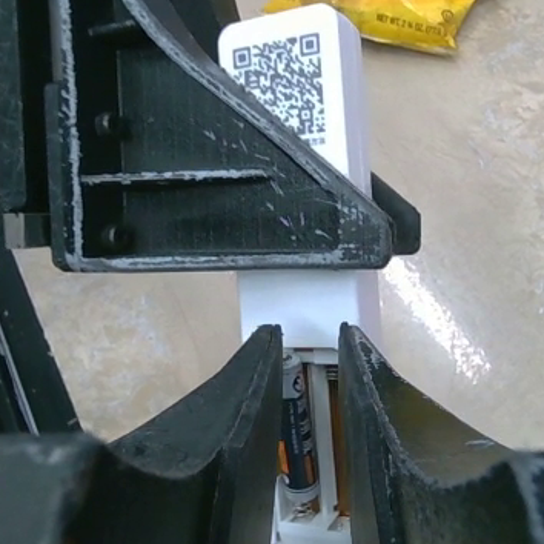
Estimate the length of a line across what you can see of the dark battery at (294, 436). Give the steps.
Physical size ≈ 4.2 cm
Opposite edges: (286, 356), (302, 505)
Size in pixels = √((302 − 286)² + (505 − 356)²) = 150 px
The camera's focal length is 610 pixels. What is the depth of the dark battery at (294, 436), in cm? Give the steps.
Distance from the camera = focal length × physical size ÷ size in pixels = 610 × 4.2 ÷ 150 = 17.1 cm
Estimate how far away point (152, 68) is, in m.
0.159
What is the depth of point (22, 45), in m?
0.156
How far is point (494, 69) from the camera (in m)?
0.429
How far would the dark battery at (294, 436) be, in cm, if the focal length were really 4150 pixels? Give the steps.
Distance from the camera = focal length × physical size ÷ size in pixels = 4150 × 4.2 ÷ 150 = 116.2 cm
